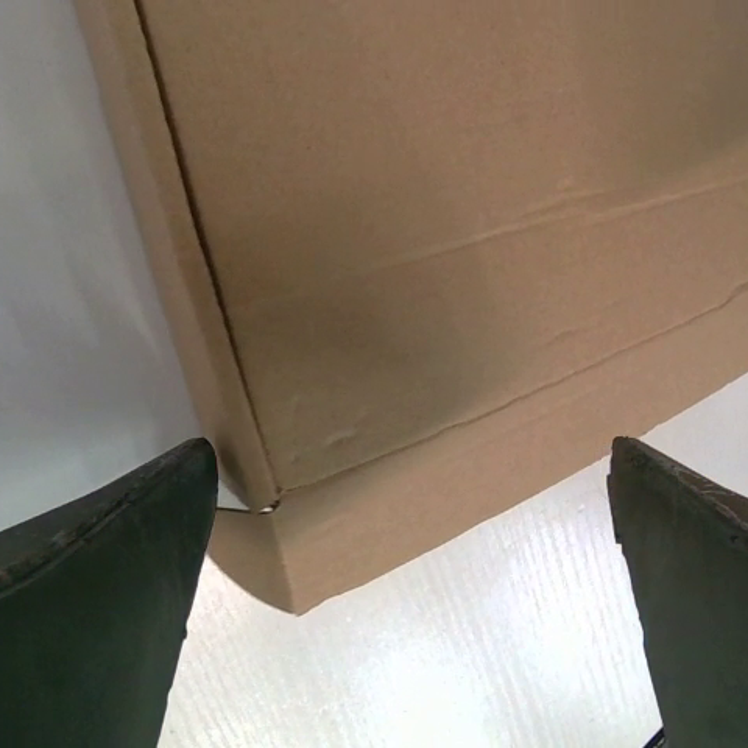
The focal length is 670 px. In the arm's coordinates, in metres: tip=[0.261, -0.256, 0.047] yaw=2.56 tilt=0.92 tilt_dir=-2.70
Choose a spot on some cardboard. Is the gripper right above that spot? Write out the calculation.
Cardboard: at (449, 183)
Spot straight below the gripper: (390, 448)
Gap right in the image ≈ 0.016 m
Gap up in the image ≈ 0.062 m
Image right, in the arm's axes = (cos(yaw), sin(yaw)) = (cos(2.56), sin(2.56)) = (-0.836, 0.549)
Image up, in the arm's axes = (-sin(yaw), cos(yaw)) = (-0.549, -0.836)
Move = gap right * image right + gap up * image up = 0.016 * (-0.836, 0.549) + 0.062 * (-0.549, -0.836) = (-0.047, -0.043) m
New position = tip + move = (0.261, -0.256) + (-0.047, -0.043) = (0.214, -0.299) m
Length of the move = sqrt((-0.047)^2 + (-0.043)^2) = 0.064 m
Lined up (within 0.02 m)? 0.064 >= 0.02, so no
